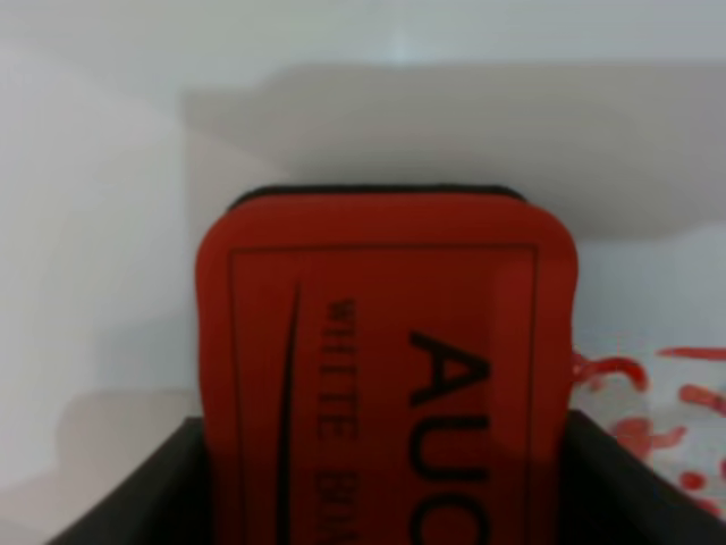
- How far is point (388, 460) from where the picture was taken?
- 9.1cm
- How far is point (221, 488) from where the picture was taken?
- 9.1cm
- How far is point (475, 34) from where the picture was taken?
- 11.1cm
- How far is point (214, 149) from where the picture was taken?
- 11.4cm
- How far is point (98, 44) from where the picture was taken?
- 11.0cm
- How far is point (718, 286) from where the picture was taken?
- 12.1cm
